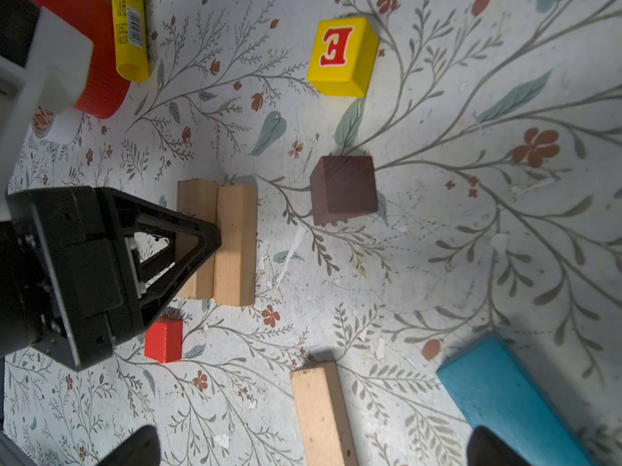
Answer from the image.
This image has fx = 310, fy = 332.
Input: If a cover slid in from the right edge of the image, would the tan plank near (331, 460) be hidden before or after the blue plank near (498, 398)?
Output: after
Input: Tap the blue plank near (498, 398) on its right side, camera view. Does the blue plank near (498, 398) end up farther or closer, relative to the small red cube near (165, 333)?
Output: closer
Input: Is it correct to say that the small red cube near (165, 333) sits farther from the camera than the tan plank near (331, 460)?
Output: yes
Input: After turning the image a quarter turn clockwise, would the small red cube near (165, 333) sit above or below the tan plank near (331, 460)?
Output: above
